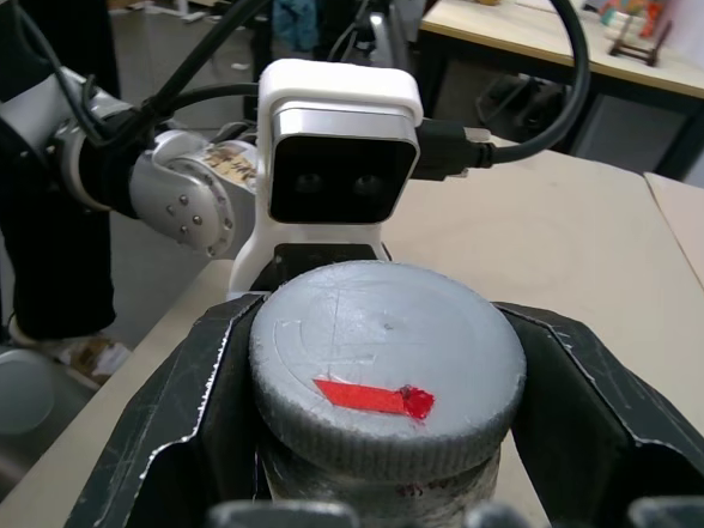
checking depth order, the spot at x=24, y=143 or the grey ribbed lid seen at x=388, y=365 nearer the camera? grey ribbed lid seen at x=388, y=365
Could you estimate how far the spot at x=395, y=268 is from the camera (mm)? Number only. 99
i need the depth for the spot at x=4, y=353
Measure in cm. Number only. 33.0
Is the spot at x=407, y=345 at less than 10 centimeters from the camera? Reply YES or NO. YES
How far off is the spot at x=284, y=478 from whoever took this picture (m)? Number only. 0.077
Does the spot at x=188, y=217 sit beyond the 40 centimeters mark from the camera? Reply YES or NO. NO
